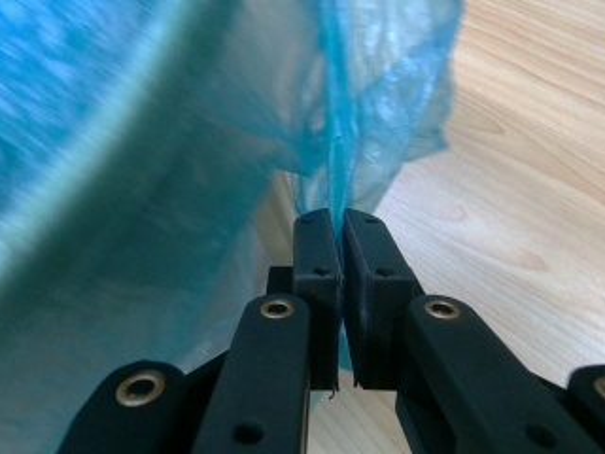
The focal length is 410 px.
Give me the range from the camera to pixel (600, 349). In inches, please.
7.9 inches
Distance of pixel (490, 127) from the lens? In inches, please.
10.4 inches
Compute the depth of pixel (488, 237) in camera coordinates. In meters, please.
0.236 meters
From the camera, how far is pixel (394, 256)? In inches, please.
3.3 inches
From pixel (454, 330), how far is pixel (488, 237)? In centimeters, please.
19.0 centimeters
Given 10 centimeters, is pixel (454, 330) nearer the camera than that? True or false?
true
